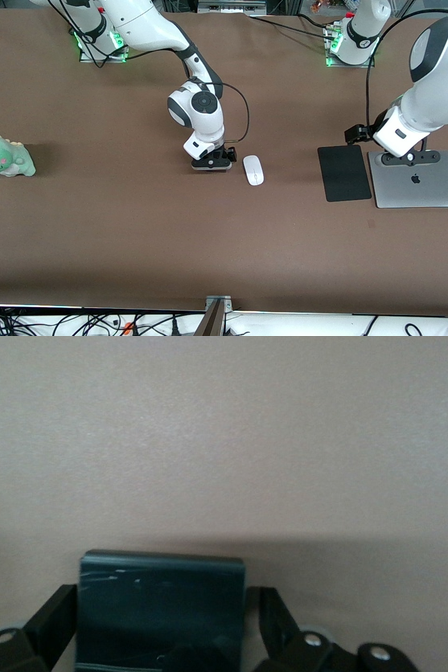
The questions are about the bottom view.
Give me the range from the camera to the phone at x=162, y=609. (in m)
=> 0.13 m.
